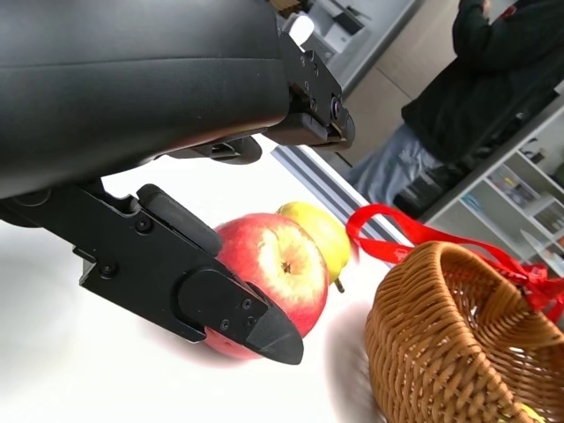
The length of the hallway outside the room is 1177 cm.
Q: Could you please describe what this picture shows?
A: A black robotic gripper is positioned at a red apple on a white table, with a yellow fruit behind it, a wicker basket with a red ribbon to the right, and a person in dark clothing in the background.
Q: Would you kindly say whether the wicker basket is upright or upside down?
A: Upright.
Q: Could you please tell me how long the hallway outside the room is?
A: The hallway outside the room is 1177 cm long.
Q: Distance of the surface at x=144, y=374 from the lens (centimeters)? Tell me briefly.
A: Maybe 16.0cm.
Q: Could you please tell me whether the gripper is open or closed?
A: It is open.
